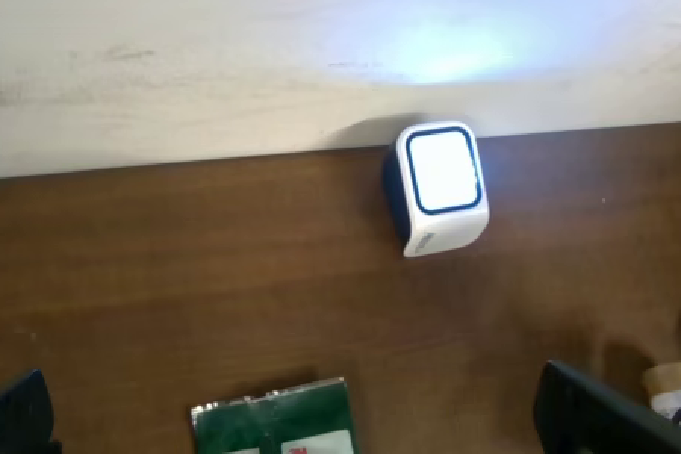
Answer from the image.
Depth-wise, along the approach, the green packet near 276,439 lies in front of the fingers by 24 centimetres.
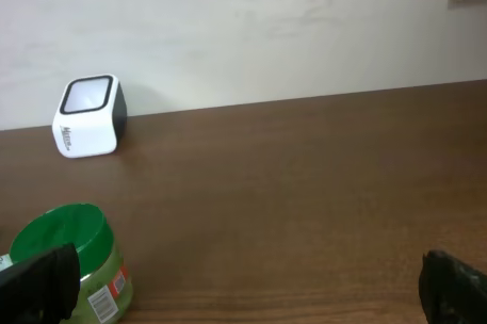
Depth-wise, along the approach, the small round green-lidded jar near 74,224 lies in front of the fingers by 13 centimetres.
